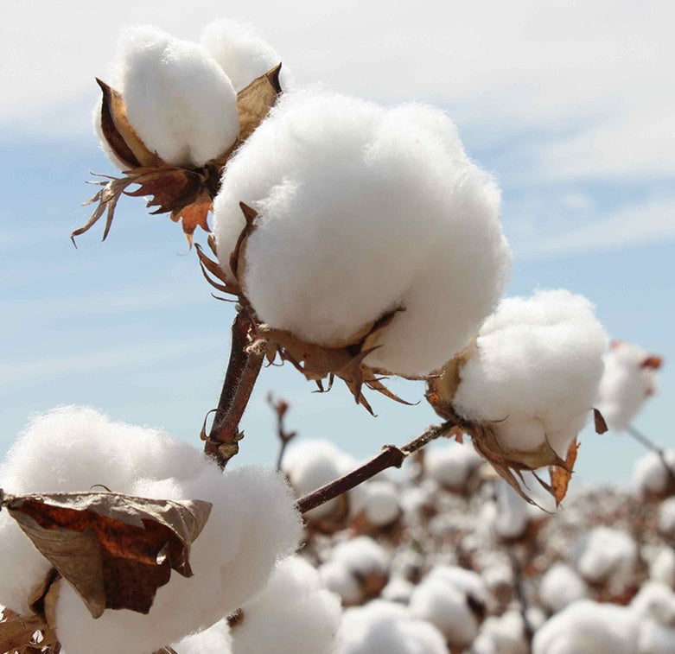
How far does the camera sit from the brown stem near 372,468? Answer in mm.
Roughly 530 millimeters.
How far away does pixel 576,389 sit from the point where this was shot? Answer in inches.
21.6 inches.
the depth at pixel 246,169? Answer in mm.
The depth is 453 millimeters.
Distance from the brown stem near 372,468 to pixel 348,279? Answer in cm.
Close to 10.6 centimeters.
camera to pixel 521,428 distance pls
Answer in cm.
54.8 centimeters.
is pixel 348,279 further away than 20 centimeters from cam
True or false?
True
